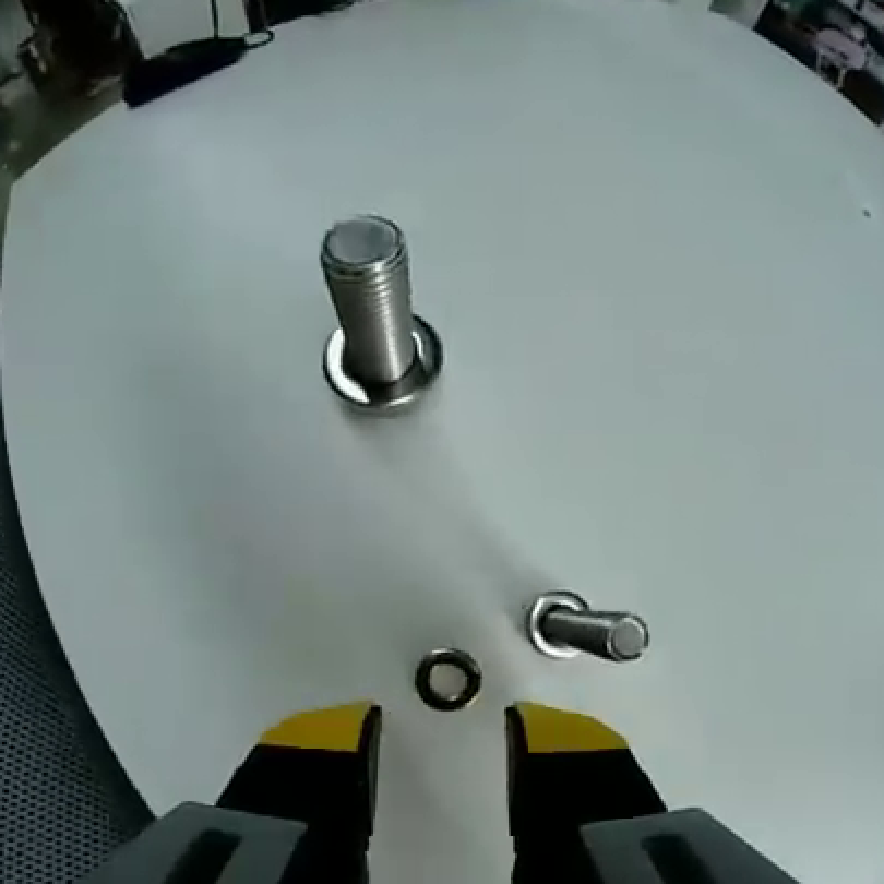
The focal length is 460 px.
Q: What's the grasp width for the small dark metal washer?
A: 0.8 inches
Q: At what distance from the camera does the small dark metal washer appear?
A: 5.2 inches
